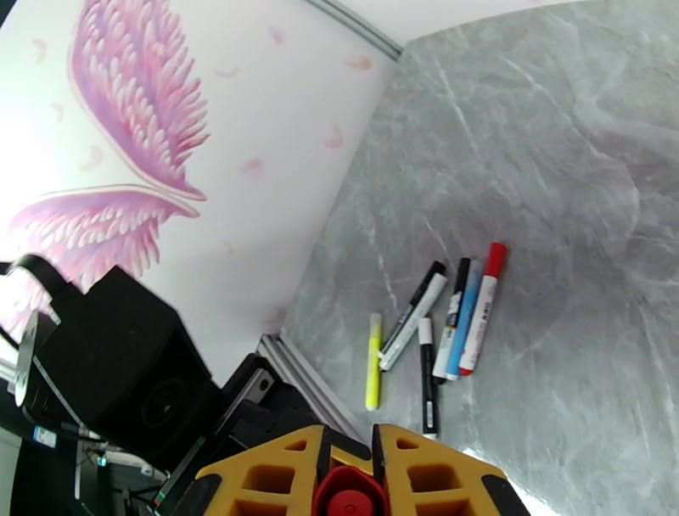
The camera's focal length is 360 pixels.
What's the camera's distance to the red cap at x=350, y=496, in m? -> 0.065
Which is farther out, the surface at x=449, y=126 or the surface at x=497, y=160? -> surface at x=449, y=126
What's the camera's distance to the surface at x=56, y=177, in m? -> 0.491
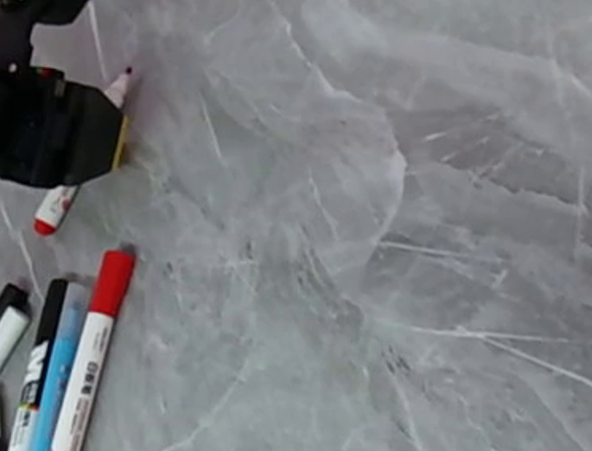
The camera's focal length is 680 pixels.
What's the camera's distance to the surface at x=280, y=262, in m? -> 0.352
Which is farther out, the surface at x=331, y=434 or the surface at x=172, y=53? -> surface at x=172, y=53
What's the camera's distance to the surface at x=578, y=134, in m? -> 0.314
